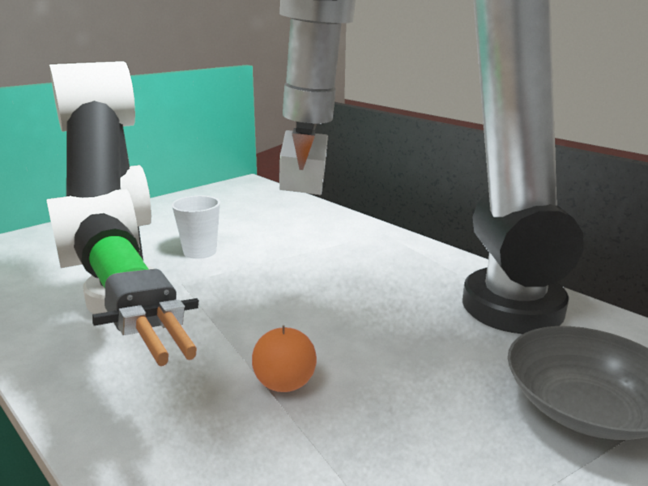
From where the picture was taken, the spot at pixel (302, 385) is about 619 mm away.
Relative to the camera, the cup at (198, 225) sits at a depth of 910 mm.
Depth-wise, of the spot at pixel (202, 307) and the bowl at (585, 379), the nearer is the bowl at (585, 379).
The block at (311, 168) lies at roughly 672 mm from the camera.
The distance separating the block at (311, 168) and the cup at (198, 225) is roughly 308 mm.
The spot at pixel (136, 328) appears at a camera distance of 511 mm.
